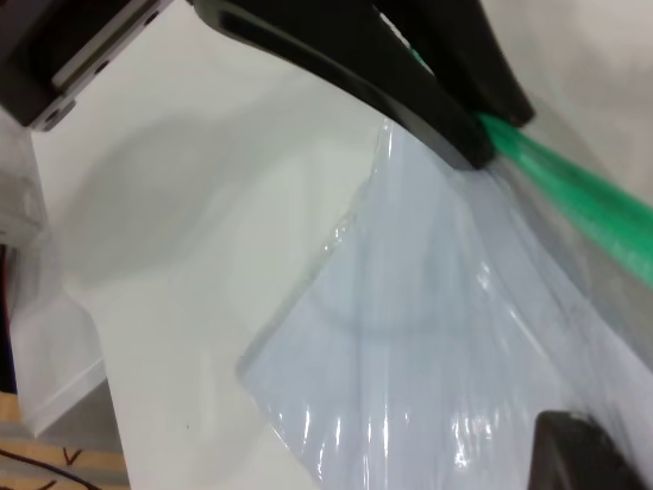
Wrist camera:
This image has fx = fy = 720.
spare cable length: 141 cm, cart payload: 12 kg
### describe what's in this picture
A black gripper is pinching the green strip of a clear plastic bag over a white surface, with another clear plastic item and some dark wires at the left edge.

### How far from the camera would you say the bag at <416, 378> is, in centimetres?
32.6 cm.

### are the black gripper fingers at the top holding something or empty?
They're holding something, pinched at the green strip.

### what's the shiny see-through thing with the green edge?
It looks like a clear plastic bag with a green strip along its edge.

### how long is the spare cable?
The spare cable is 141 cm long.

